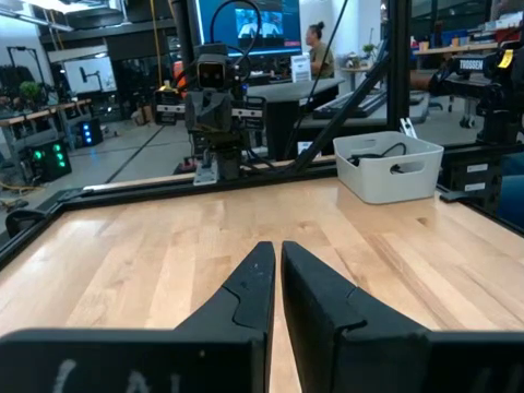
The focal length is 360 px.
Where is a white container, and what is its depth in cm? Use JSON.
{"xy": [374, 179], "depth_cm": 58.0}
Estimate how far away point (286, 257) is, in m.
0.096
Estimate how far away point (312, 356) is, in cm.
7.4
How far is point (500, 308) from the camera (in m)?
0.331
